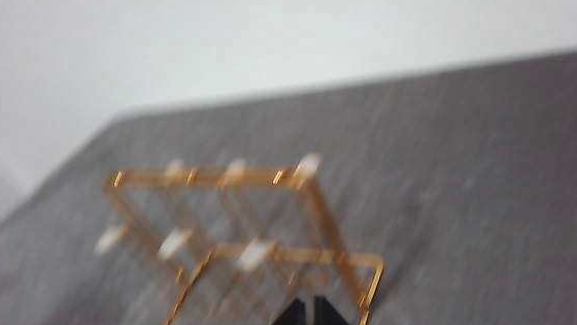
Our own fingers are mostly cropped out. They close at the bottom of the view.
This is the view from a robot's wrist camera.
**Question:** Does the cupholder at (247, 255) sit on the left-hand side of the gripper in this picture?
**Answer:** yes

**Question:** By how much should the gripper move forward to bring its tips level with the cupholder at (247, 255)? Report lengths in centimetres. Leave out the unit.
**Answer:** 17.1

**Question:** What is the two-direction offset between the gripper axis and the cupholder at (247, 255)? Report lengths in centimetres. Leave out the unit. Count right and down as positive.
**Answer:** -4.0, 7.3

